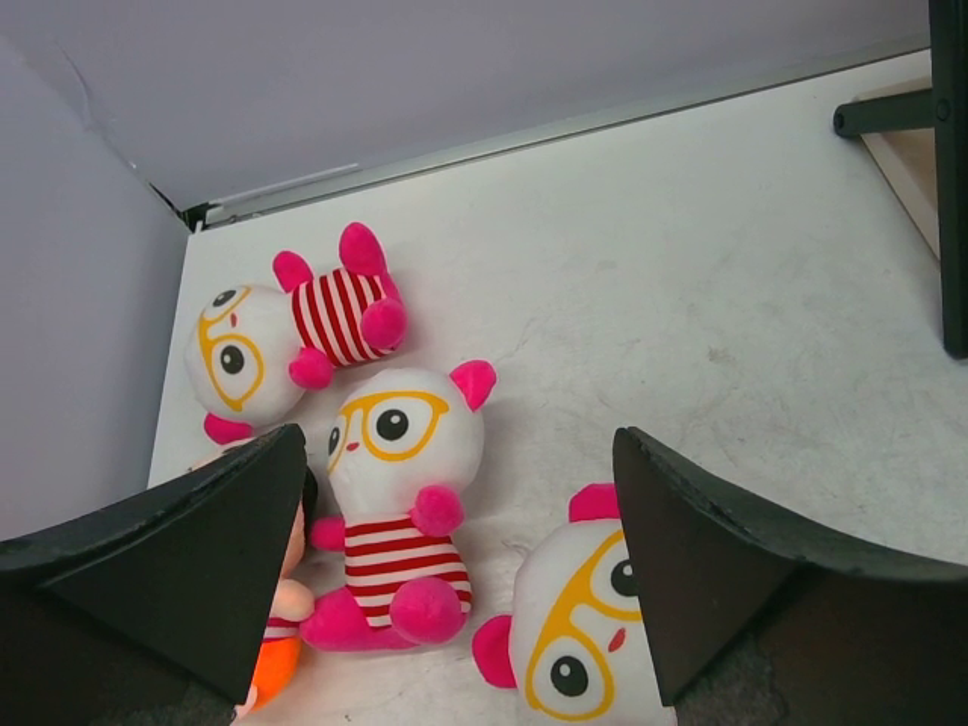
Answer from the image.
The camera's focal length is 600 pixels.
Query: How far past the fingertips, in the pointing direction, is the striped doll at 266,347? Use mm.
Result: ~213 mm
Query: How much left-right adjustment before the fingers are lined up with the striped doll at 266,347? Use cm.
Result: 16.0 cm to the left
